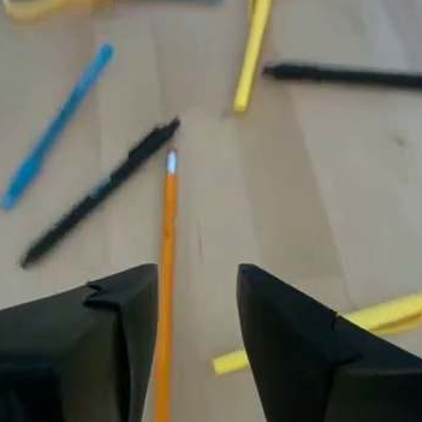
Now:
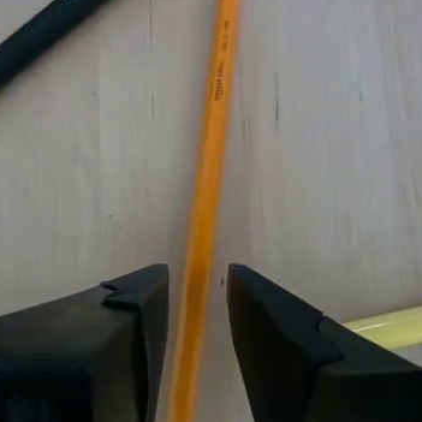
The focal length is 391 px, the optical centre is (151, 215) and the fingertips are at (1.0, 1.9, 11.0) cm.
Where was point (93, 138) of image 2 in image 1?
[106, 267]
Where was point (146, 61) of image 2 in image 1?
[131, 225]
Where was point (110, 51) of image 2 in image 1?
[111, 221]
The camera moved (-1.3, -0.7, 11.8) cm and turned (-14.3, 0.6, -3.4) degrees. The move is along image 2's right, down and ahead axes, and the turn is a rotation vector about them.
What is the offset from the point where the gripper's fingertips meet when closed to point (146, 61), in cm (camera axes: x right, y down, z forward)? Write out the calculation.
In image 1: (131, 225)
Lens distortion: small
Corrected for the turn = (131, 225) rotated by (14.3, -0.6, 3.4) degrees = (129, 125)
Shift in y = 125 − 61 = 64 px
Pixels from centre = 125 − 215 = -90 px
Depth = (focal length × move down − pixels from centre × move ahead) / shift = (391 × (-0.7) − (-90) × 11.8) / 64 = (-273.7 − (-1062)) / 64 = 788.3 / 64 = 12.3 cm
Right of the camera = (x − centre x) × depth / focal length = (146 − 151) × 12.3 / 391 = -0.2 cm
Down from the camera = (y − centre y) × depth / focal length = (61 − 215) × 12.3 / 391 = -4.8 cm
From the fingertips = (right, down, depth) − fingertips = (-0.2, -4.8, 12.3) − (1.0, 1.9, 11.0) = (-1.2, -6.7, 1.3) cm
Between the fingers? no
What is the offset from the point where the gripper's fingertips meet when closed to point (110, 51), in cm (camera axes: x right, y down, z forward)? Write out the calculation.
In image 1: (111, 221)
Lens distortion: small
Corrected for the turn = (111, 221) rotated by (14.3, -0.6, 3.4) degrees = (108, 119)
Shift in y = 119 − 51 = 68 px
Pixels from centre = 119 − 215 = -96 px
Depth = (focal length × move down − pixels from centre × move ahead) / shift = (391 × (-0.7) − (-96) × 11.8) / 68 = (-273.7 − (-1132.8)) / 68 = 859.1 / 68 = 12.6 cm
Right of the camera = (x − centre x) × depth / focal length = (110 − 151) × 12.6 / 391 = -1.3 cm
Down from the camera = (y − centre y) × depth / focal length = (51 − 215) × 12.6 / 391 = -5.3 cm
From the fingertips = (right, down, depth) − fingertips = (-1.3, -5.3, 12.6) − (1.0, 1.9, 11.0) = (-2.3, -7.2, 1.6) cm
Between the fingers? no
